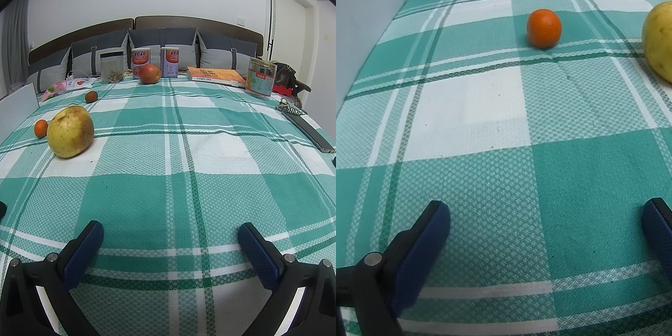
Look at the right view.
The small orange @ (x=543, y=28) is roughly 3 cm across.
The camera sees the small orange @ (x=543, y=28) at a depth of 19 cm.
